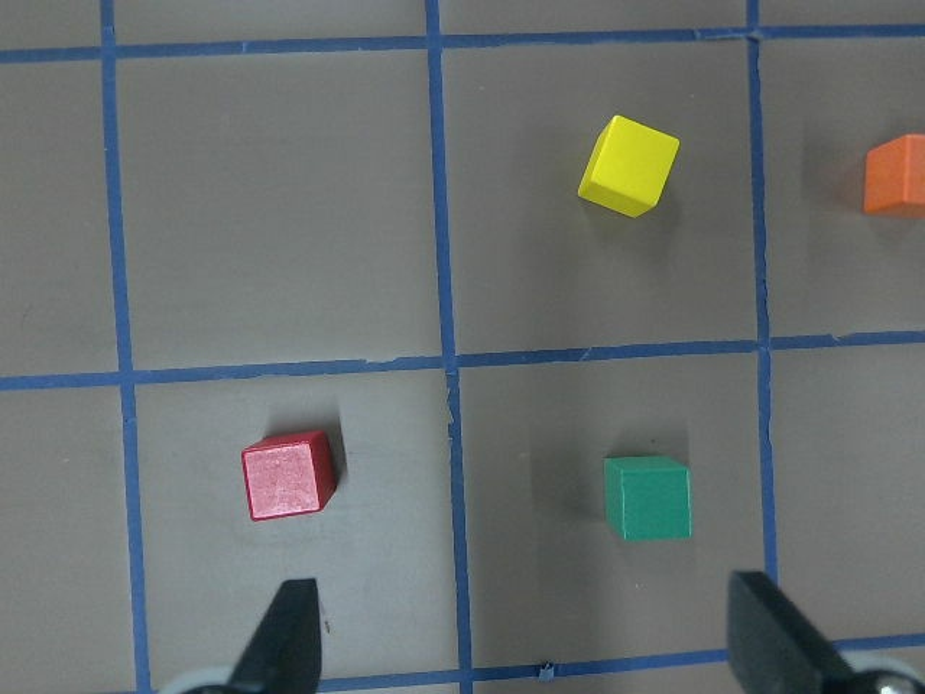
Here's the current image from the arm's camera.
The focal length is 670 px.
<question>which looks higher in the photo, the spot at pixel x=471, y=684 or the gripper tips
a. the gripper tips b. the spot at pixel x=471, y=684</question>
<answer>a</answer>
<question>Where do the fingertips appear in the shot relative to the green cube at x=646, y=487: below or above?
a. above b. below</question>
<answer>b</answer>
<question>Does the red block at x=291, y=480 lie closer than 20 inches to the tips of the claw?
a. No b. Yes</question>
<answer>b</answer>
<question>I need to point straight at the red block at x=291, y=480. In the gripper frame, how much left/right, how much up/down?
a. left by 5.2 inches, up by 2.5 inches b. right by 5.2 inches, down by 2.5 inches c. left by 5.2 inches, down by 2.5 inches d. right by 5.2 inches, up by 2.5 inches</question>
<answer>c</answer>
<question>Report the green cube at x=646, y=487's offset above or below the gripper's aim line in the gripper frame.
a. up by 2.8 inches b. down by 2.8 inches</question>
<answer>b</answer>
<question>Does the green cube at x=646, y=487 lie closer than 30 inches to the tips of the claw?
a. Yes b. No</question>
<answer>a</answer>
